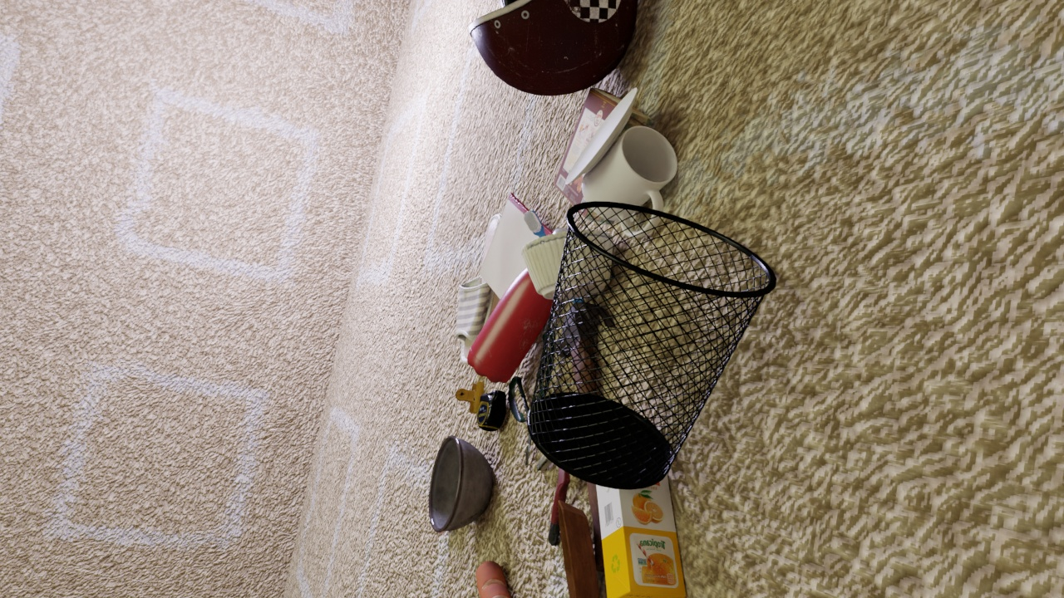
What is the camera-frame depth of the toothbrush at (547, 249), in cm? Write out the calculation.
Opposite edges: (560, 228), (546, 298)
True span across the view ≈ 9.5 cm
Span in the image = √((560 − 546)² + (298 − 228)²) = 71 px
Focal length ≈ 760 px
Distance from the camera = focal length × true span ÷ span in the image = 760 × 9.5 ÷ 71 = 101.7 cm
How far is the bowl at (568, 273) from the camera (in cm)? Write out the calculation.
Opposite edges: (525, 265), (611, 265)
True span across the view ≈ 10.6 cm
Span in the image = 611 − 525 = 86 px
Distance from the camera = focal length × true span ÷ span in the image = 760 × 10.6 ÷ 86 = 93.7 cm
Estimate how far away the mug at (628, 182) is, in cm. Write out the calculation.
Opposite edges: (650, 128), (600, 224)
True span across the view ≈ 12.3 cm
Span in the image = √((650 − 600)² + (224 − 128)²) = 108 px
Distance from the camera = focal length × true span ÷ span in the image = 760 × 12.3 ÷ 108 = 86.6 cm
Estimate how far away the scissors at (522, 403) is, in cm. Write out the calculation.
Opposite edges: (539, 337), (526, 466)
True span across the view ≈ 18.0 cm
Span in the image = √((539 − 526)² + (466 − 337)²) = 130 px
Distance from the camera = focal length × true span ÷ span in the image = 760 × 18.0 ÷ 130 = 105.2 cm
